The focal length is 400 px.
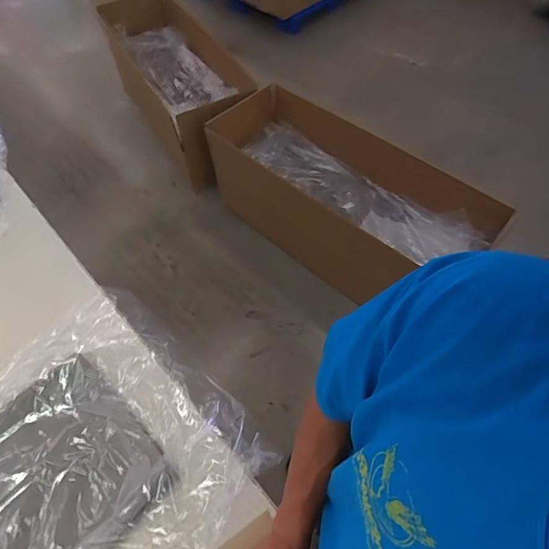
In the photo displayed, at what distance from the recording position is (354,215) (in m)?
1.52

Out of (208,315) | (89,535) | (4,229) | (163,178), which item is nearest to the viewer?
(89,535)

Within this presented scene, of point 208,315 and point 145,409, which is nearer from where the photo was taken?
point 145,409

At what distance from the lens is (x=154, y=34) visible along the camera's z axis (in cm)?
201.7

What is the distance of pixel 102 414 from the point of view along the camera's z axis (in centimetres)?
62.9

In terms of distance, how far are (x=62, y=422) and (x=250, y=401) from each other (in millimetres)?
813

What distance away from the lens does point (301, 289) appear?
1.70 metres

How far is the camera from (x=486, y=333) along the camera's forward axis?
221 millimetres

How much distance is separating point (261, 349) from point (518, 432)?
1294mm

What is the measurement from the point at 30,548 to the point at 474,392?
62.7 centimetres

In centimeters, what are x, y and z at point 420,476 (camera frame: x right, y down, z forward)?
(8.7, 12.1, 24.0)

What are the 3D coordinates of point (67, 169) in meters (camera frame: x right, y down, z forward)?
(-0.978, -0.496, 1.895)

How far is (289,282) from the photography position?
5.576ft

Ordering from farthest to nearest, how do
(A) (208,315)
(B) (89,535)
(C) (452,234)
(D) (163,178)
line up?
(D) (163,178) > (A) (208,315) > (C) (452,234) > (B) (89,535)

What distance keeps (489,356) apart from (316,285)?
147.5 cm

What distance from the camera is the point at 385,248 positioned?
119.1 centimetres

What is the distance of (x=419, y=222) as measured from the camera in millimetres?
1400

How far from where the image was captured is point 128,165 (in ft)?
6.21

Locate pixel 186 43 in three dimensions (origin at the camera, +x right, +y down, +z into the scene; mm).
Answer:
(-437, -1146, 1989)

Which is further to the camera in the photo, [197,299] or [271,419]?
[197,299]

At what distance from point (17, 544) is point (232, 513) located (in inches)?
11.59

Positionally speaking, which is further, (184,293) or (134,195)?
(134,195)

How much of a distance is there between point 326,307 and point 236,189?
607mm
